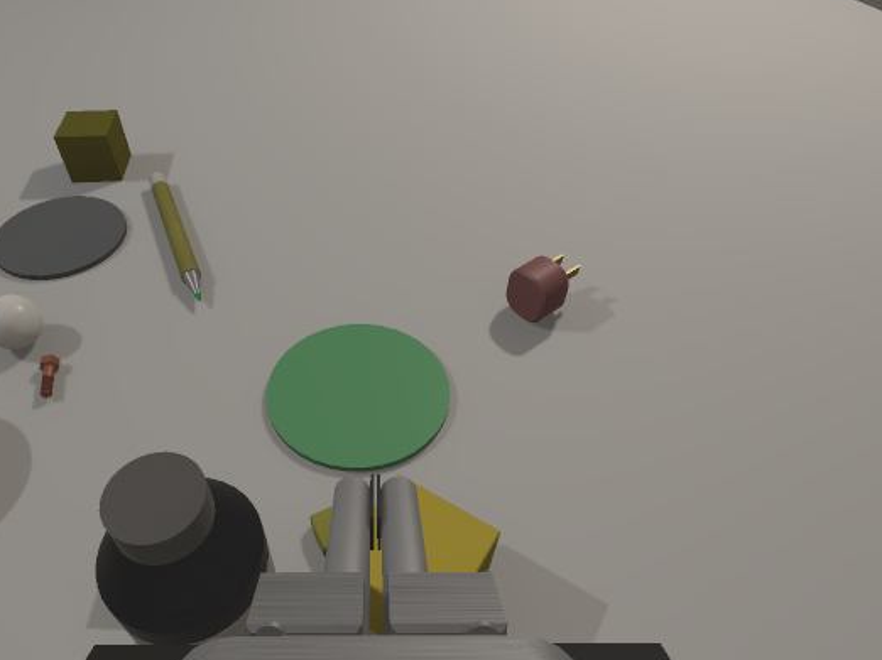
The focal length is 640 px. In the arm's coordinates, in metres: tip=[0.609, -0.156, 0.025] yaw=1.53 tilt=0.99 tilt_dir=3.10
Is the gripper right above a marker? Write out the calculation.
Marker: at (176, 233)
Where the gripper would land, going straight down: (375, 588)
Offset right in the image ≈ -0.131 m
Offset up in the image ≈ 0.253 m
Image right, in the arm's axes = (cos(yaw), sin(yaw)) = (cos(1.53), sin(1.53)) = (0.041, 0.999)
Image up, in the arm's axes = (-sin(yaw), cos(yaw)) = (-0.999, 0.041)
Move = offset right × image right + offset up × image up = -0.131 × (0.041, 0.999) + 0.253 × (-0.999, 0.041) = (-0.258, -0.120) m
New position = tip + move = (0.609, -0.156) + (-0.258, -0.120) = (0.351, -0.276) m
Distance to move = √((-0.258)² + (-0.120)²) = 0.285 m
Lined up (within 0.02 m)? 0.285 ≥ 0.02, so no
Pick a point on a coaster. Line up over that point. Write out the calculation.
Coaster: at (357, 397)
Where the gripper would land, going straight down: (375, 588)
Offset right in the image ≈ -0.010 m
Offset up in the image ≈ 0.121 m
Image right, in the arm's axes = (cos(yaw), sin(yaw)) = (cos(1.53), sin(1.53)) = (0.041, 0.999)
Image up, in the arm's axes = (-sin(yaw), cos(yaw)) = (-0.999, 0.041)
Move = offset right × image right + offset up × image up = -0.010 × (0.041, 0.999) + 0.121 × (-0.999, 0.041) = (-0.121, -0.005) m
New position = tip + move = (0.609, -0.156) + (-0.121, -0.005) = (0.488, -0.161) m
Distance to move = √((-0.121)² + (-0.005)²) = 0.121 m
Lined up before the move (within 0.02 m)? 0.121 ≥ 0.02, so no
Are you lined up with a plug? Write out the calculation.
Plug: at (539, 287)
Where the gripper would land, going straight down: (375, 588)
Offset right in the image ≈ 0.093 m
Offset up in the image ≈ 0.179 m
Image right, in the arm's axes = (cos(yaw), sin(yaw)) = (cos(1.53), sin(1.53)) = (0.041, 0.999)
Image up, in the arm's axes = (-sin(yaw), cos(yaw)) = (-0.999, 0.041)
Move = offset right × image right + offset up × image up = 0.093 × (0.041, 0.999) + 0.179 × (-0.999, 0.041) = (-0.175, 0.100) m
New position = tip + move = (0.609, -0.156) + (-0.175, 0.100) = (0.434, -0.056) m
Distance to move = √((-0.175)² + 0.100²) = 0.202 m
Lined up (within 0.02 m)? 0.202 ≥ 0.02, so no
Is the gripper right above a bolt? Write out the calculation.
Bolt: at (48, 373)
Where the gripper would land, going straight down: (375, 588)
Offset right in the image ≈ -0.180 m
Offset up in the image ≈ 0.136 m
Image right, in the arm's axes = (cos(yaw), sin(yaw)) = (cos(1.53), sin(1.53)) = (0.041, 0.999)
Image up, in the arm's axes = (-sin(yaw), cos(yaw)) = (-0.999, 0.041)
Move = offset right × image right + offset up × image up = -0.180 × (0.041, 0.999) + 0.136 × (-0.999, 0.041) = (-0.143, -0.174) m
New position = tip + move = (0.609, -0.156) + (-0.143, -0.174) = (0.466, -0.330) m
Distance to move = √((-0.143)² + (-0.174)²) = 0.225 m
Lined up (within 0.02 m)? 0.225 ≥ 0.02, so no
